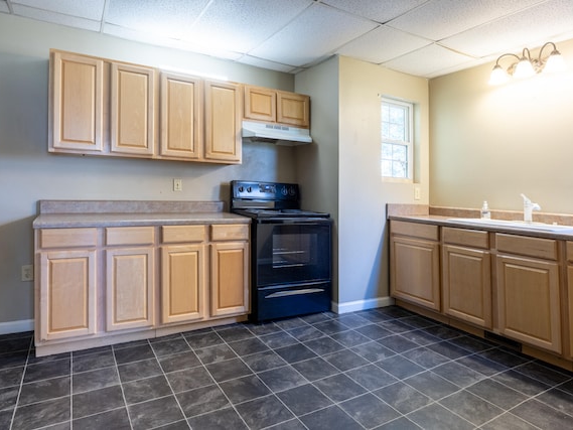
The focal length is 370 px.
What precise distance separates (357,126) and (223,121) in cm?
122

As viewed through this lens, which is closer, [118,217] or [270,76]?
[118,217]

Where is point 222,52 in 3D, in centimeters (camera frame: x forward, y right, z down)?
(325, -57, -144)

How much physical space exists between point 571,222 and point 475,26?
1.60 m

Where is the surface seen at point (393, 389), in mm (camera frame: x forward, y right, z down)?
(1991, 576, 941)

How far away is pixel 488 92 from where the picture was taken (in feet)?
10.9

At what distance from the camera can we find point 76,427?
1.61 meters

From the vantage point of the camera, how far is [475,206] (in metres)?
3.46

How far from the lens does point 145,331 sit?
2649 millimetres

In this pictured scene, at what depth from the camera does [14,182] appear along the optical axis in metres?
2.68

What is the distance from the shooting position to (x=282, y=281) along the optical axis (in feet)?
10.1

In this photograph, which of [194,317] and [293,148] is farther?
[293,148]

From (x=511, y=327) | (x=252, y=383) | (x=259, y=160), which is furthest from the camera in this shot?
(x=259, y=160)

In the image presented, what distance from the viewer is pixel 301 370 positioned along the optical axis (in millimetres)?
2191

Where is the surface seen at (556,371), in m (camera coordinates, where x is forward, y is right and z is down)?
(2.25, 1.64, 0.95)

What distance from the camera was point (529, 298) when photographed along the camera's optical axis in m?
2.40

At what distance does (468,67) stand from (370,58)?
3.17 feet

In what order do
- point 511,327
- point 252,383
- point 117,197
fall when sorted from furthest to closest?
point 117,197
point 511,327
point 252,383

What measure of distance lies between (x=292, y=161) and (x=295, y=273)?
1.27 metres

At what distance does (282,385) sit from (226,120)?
2140 millimetres

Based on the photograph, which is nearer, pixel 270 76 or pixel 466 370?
pixel 466 370

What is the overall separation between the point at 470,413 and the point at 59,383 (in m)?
2.13

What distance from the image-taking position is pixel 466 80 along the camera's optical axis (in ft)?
11.5
